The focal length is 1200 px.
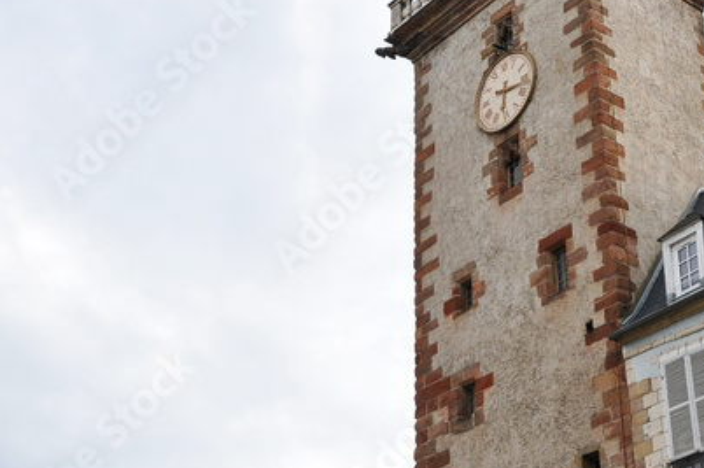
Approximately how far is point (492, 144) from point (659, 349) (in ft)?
20.7

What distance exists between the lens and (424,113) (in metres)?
23.9

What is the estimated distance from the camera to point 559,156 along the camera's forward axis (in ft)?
65.2

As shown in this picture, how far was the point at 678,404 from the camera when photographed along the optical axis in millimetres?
15811

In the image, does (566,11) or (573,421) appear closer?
(573,421)

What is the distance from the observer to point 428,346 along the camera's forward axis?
21334 millimetres

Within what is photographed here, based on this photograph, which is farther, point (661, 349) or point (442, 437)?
point (442, 437)

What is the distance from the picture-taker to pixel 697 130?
21239 millimetres

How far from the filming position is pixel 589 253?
60.7 feet

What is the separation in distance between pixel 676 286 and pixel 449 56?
8414mm

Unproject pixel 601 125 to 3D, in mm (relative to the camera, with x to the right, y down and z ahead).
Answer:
(4083, -1774, 19249)

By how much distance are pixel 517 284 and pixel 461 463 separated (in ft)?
9.91

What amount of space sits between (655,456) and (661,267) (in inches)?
134

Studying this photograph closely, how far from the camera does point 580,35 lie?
2038 cm

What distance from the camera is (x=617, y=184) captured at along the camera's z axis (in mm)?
18731

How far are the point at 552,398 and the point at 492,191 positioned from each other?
445 cm

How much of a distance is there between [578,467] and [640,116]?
6.32 metres

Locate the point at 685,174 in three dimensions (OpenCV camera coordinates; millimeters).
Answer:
(5812, -1026, 20337)

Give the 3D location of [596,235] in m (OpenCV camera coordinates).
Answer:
(3.82, 0.04, 18.46)

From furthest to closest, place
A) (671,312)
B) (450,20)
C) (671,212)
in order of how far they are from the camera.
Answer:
1. (450,20)
2. (671,212)
3. (671,312)

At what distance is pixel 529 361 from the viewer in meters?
18.9

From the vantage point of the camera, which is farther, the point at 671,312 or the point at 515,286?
the point at 515,286

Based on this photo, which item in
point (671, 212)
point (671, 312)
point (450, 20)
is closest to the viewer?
point (671, 312)
